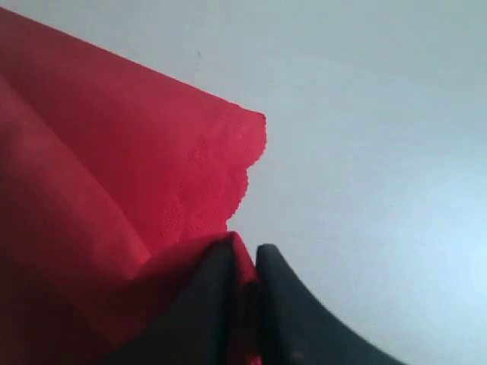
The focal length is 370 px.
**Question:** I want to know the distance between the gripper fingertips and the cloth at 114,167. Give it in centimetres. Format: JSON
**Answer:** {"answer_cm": 10.1}

